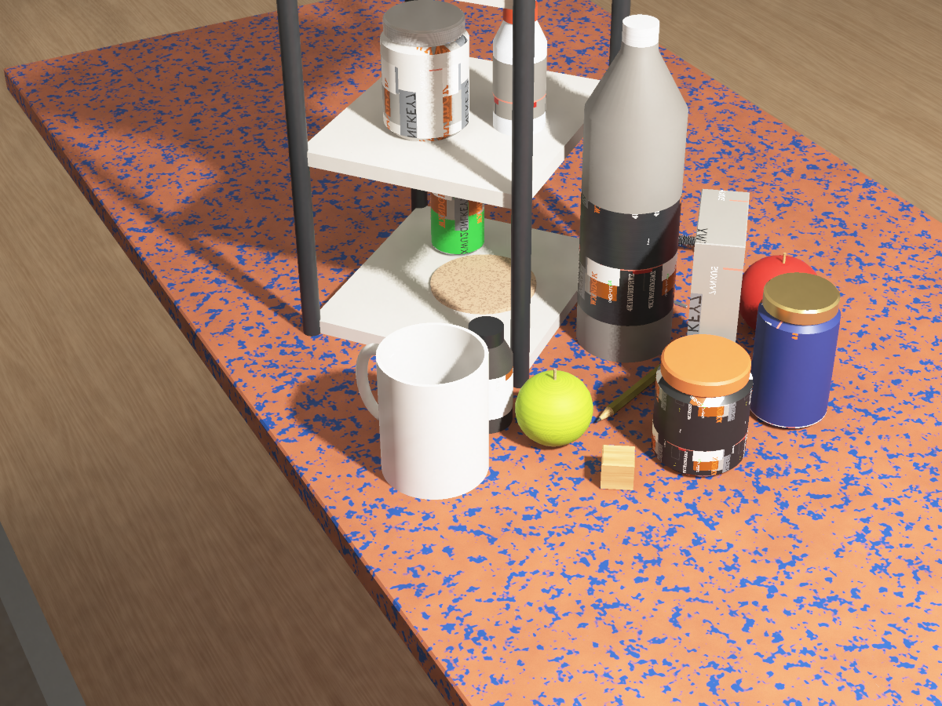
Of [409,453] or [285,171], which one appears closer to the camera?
[409,453]

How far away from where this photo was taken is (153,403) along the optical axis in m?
2.513

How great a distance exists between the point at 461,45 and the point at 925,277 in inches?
20.94

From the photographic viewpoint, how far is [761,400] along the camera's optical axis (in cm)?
136.2

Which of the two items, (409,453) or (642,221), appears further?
(642,221)

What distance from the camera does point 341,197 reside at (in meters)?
1.710

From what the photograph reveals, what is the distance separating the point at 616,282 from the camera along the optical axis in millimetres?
1407

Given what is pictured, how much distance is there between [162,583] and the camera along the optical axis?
2176 mm

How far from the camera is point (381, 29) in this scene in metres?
2.075

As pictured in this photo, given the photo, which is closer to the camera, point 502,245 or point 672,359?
point 672,359

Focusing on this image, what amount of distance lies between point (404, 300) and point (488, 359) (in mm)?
211

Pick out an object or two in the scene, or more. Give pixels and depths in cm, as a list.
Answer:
- bottle [630, 201]: 135.9 cm
- coaster [476, 284]: 153.2 cm

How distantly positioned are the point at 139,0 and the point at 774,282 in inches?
112.05

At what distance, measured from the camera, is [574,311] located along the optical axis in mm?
1525

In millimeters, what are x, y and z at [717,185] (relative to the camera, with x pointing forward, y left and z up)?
(1725, -265, 181)

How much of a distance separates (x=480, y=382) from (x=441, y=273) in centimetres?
31.1

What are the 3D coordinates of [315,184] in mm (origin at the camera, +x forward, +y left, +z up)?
(1734, 169, 182)

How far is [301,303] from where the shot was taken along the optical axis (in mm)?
1479
